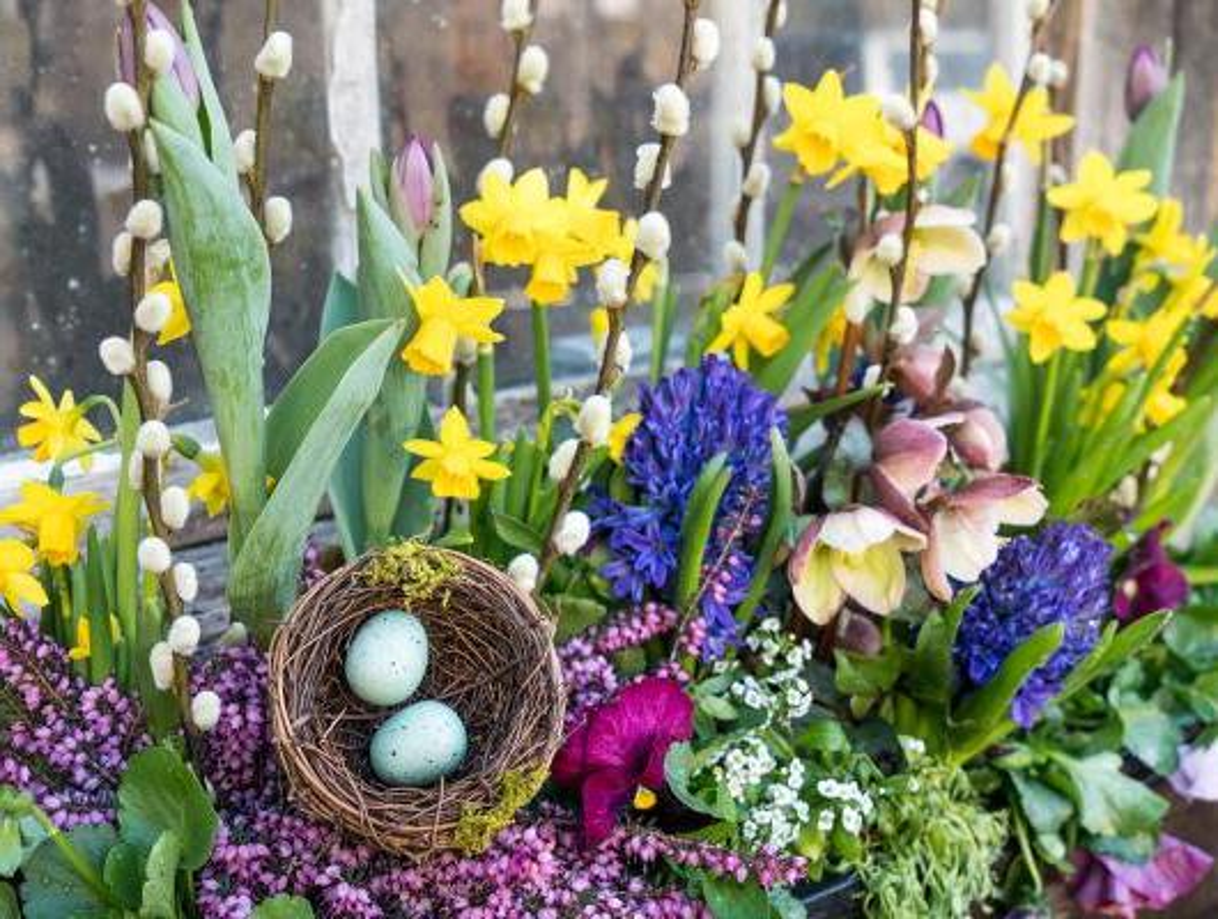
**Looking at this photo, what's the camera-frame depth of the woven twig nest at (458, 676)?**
92.6 centimetres.

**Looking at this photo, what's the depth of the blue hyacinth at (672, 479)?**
100.1 centimetres.

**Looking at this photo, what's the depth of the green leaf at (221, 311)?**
88.8 centimetres.

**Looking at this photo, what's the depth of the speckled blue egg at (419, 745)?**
89.0 centimetres.

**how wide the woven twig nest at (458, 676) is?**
11.3 centimetres.

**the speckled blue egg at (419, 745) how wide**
2.9 centimetres.

